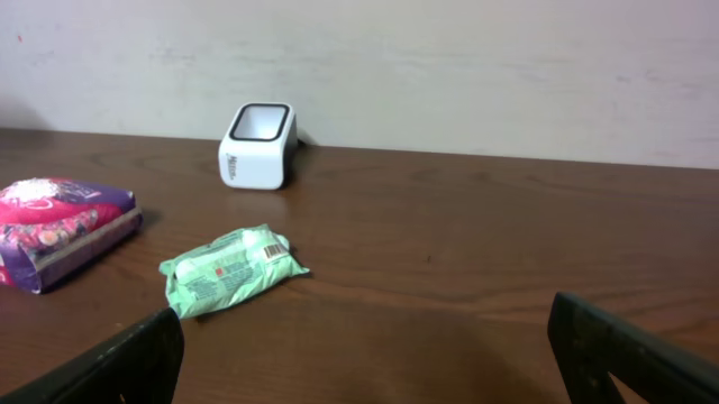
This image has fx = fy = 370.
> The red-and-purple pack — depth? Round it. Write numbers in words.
Thirty-four centimetres
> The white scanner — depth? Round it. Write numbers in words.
Forty-seven centimetres
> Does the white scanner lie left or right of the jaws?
Left
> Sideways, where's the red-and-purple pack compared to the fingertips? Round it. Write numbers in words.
Left: twenty-seven centimetres
